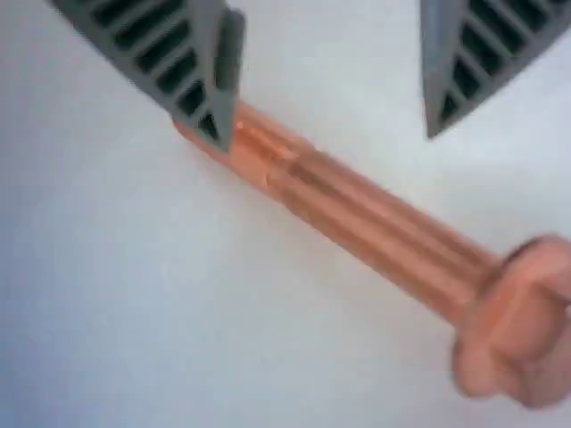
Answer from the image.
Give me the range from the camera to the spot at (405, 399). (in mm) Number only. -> 168
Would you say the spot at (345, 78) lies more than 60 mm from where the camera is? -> Yep
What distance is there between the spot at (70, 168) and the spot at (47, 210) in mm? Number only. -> 16
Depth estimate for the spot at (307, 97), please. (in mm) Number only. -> 115
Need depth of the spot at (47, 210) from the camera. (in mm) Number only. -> 119
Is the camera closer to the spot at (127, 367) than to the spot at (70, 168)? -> Nope
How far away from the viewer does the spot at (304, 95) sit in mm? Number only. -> 114
